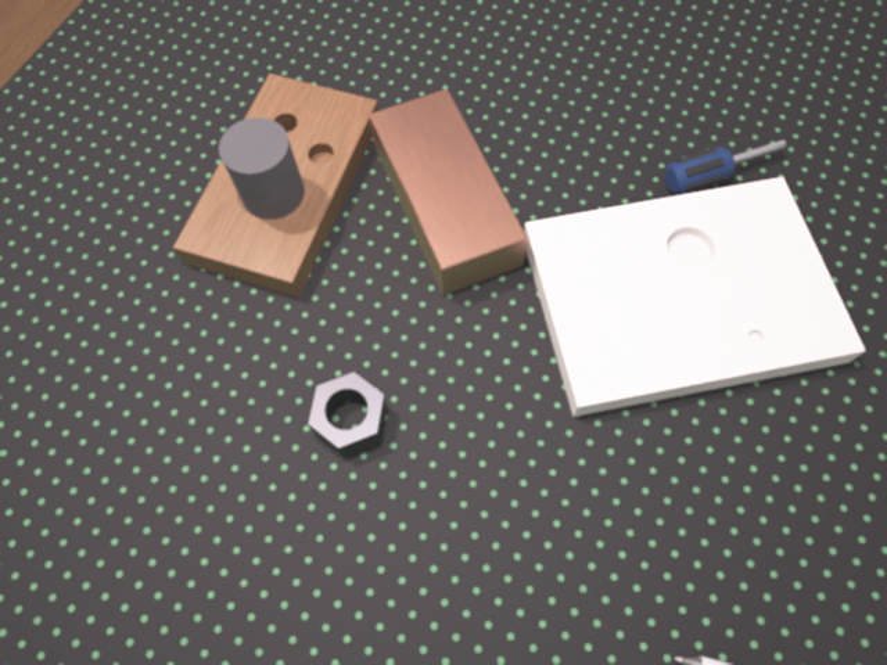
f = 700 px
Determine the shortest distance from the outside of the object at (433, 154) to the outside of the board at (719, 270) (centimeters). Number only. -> 0.5
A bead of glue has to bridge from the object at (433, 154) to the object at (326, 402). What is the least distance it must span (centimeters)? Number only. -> 7.7
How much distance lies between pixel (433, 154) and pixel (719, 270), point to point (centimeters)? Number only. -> 19.0
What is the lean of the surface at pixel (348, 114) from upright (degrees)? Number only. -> 90
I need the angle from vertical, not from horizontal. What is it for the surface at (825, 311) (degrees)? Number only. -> 90
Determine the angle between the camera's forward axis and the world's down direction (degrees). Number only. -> 24
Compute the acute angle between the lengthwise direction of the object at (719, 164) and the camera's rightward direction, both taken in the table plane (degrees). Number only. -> 20
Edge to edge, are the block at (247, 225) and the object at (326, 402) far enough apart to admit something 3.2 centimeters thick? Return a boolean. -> true
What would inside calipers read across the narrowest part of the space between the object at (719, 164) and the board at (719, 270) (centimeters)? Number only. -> 0.5
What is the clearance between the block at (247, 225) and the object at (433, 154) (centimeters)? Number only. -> 0.5
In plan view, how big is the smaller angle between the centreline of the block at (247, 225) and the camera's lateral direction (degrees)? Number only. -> 72
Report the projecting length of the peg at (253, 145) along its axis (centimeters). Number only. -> 4.8
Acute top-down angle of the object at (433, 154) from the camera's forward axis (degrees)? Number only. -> 20
